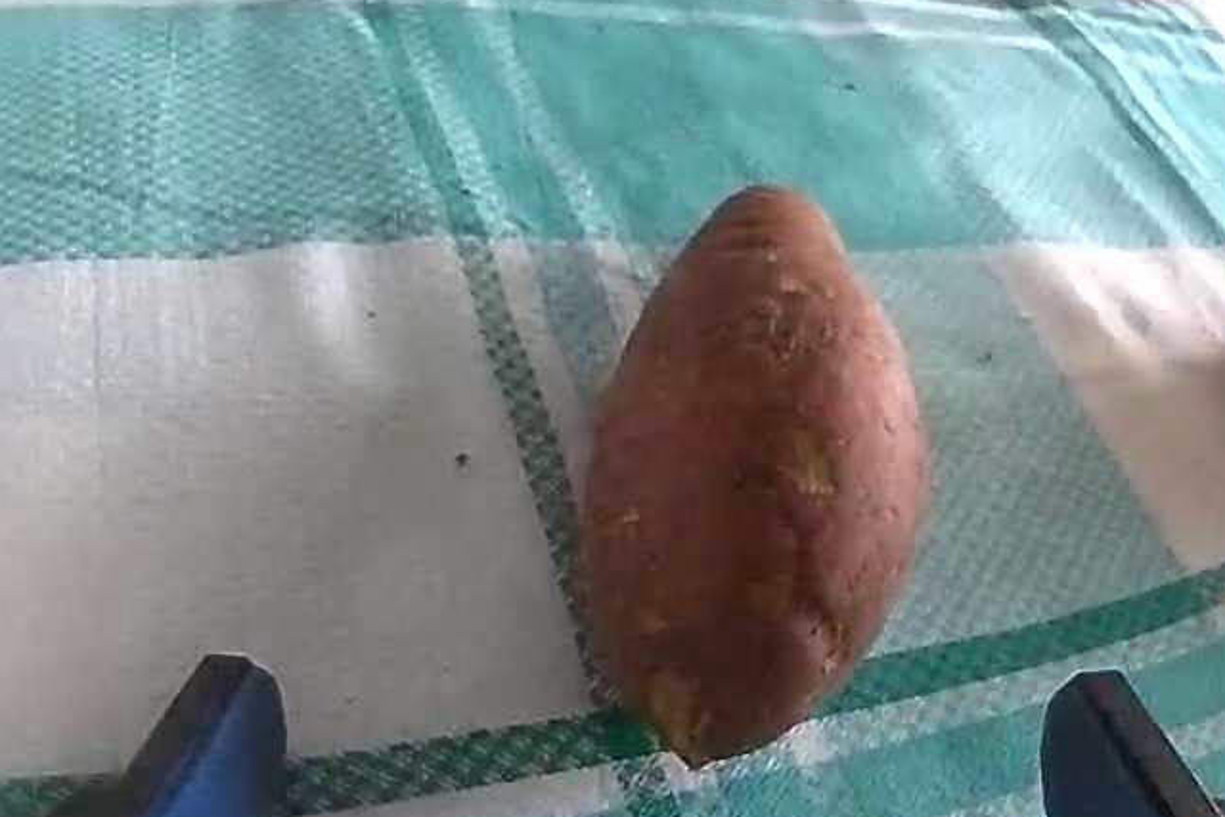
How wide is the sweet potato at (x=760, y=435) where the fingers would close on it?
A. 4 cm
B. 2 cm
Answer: A.
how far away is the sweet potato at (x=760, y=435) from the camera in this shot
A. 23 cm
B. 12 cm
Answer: B.
